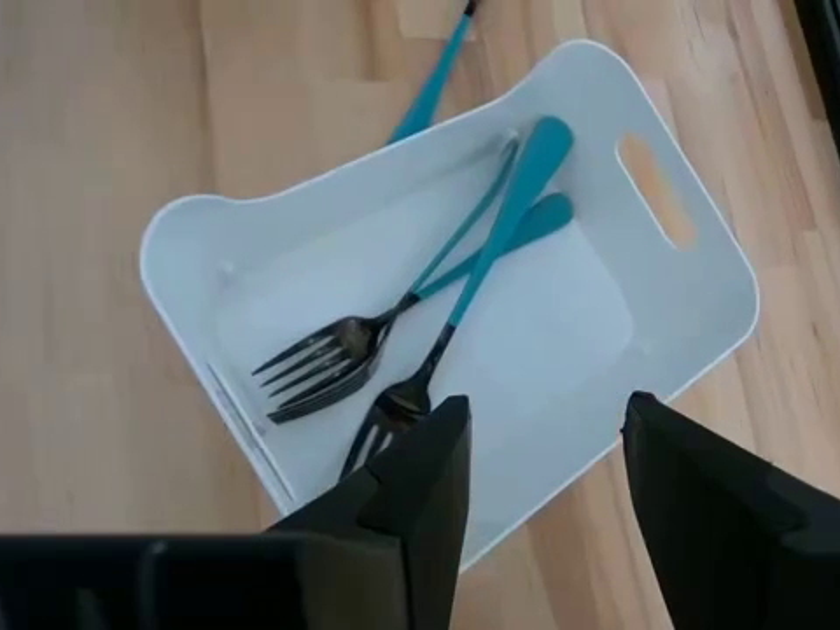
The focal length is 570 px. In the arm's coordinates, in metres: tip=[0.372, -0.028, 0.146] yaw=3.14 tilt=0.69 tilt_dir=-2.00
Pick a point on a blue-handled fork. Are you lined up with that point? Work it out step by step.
Blue-handled fork: pixel (401, 408)
Spot straight below the gripper: (411, 442)
Error right in the picture ≈ -0.007 m
Error up in the picture ≈ 0.014 m
Picture right, in the arm's axes = (cos(yaw), sin(yaw)) = (cos(3.14), sin(3.14)) = (-1.000, 0.002)
Picture up, in the arm's axes = (-sin(yaw), cos(yaw)) = (-0.002, -1.000)
Move = error right * picture right + error up * picture up = -0.007 * (-1.000, 0.002) + 0.014 * (-0.002, -1.000) = (0.007, -0.014) m
New position = tip + move = (0.372, -0.028) + (0.007, -0.014) = (0.379, -0.042) m
Distance to move = sqrt(0.007^2 + (-0.014)^2) = 0.016 m
Lined up (within 0.02 m)? 0.016 < 0.02, so yes
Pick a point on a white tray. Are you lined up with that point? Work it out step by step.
White tray: pixel (611, 314)
Spot straight below the gripper: (411, 442)
Error right in the picture ≈ 0.100 m
Error up in the picture ≈ 0.066 m
Picture right, in the arm's axes = (cos(yaw), sin(yaw)) = (cos(3.14), sin(3.14)) = (-1.000, 0.002)
Picture up, in the arm's axes = (-sin(yaw), cos(yaw)) = (-0.002, -1.000)
Move = error right * picture right + error up * picture up = 0.100 * (-1.000, 0.002) + 0.066 * (-0.002, -1.000) = (-0.100, -0.066) m
New position = tip + move = (0.372, -0.028) + (-0.100, -0.066) = (0.272, -0.094) m
Distance to move = sqrt((-0.100)^2 + (-0.066)^2) = 0.120 m
Lined up (within 0.02 m)? 0.120 >= 0.02, so no
